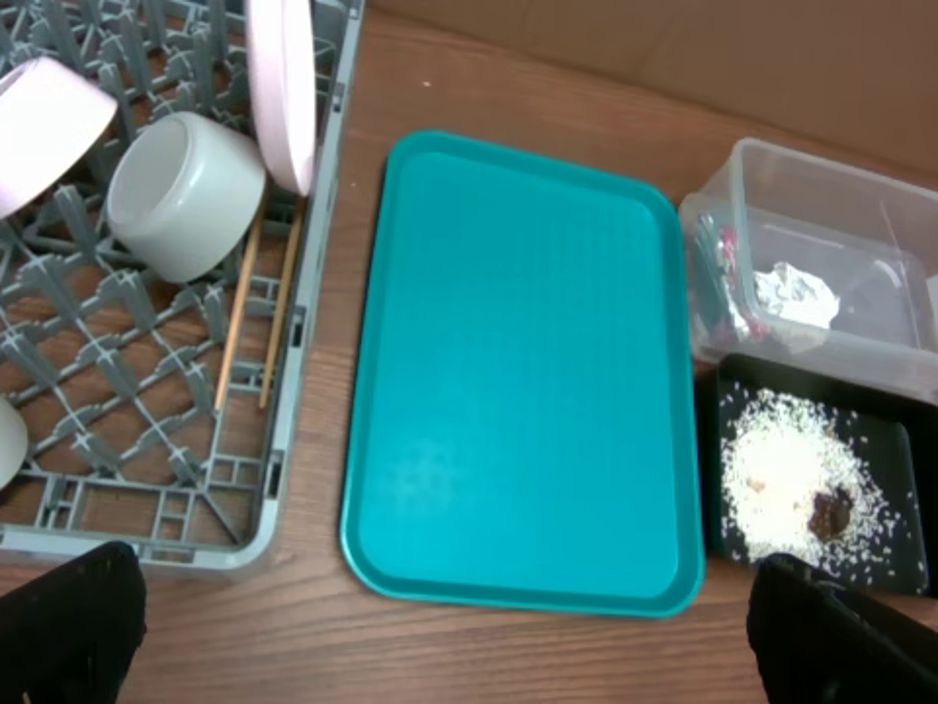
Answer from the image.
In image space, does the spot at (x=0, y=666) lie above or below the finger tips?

below

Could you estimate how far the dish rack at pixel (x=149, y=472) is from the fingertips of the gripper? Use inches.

15.9

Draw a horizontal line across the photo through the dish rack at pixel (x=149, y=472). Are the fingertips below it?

yes

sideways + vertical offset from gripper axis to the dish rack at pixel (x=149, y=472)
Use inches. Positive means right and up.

(-8.2, -7.7)

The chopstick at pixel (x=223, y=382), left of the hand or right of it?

left

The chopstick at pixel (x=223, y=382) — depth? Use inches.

18.2

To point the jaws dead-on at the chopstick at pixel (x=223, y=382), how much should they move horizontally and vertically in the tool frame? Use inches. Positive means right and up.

(-6.5, -5.9)

